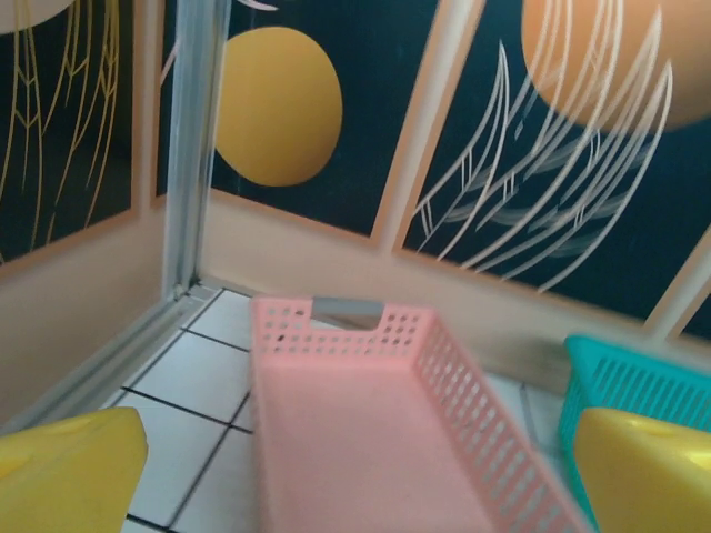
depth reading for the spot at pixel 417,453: 0.411 m.
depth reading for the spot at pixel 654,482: 0.071 m.
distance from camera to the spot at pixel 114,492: 0.085 m.
